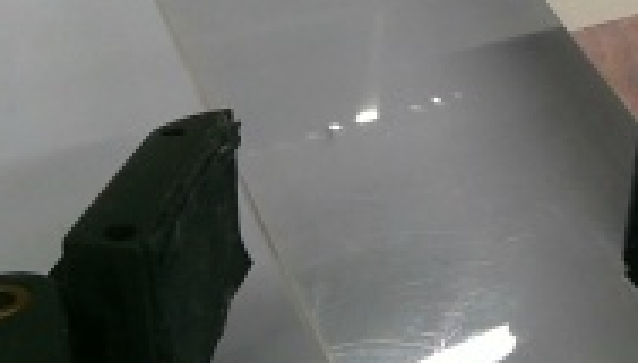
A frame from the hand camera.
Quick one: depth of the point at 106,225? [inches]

2.9

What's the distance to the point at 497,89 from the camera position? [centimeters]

15.8

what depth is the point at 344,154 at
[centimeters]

14.3

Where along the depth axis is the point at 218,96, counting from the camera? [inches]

5.6

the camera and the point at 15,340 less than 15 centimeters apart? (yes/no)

yes

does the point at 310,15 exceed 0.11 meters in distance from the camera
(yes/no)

yes

